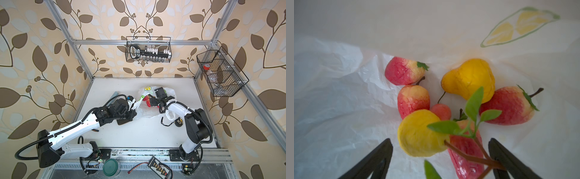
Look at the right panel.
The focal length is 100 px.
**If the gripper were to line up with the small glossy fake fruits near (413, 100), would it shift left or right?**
left

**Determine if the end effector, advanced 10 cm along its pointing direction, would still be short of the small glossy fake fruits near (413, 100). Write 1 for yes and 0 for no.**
0

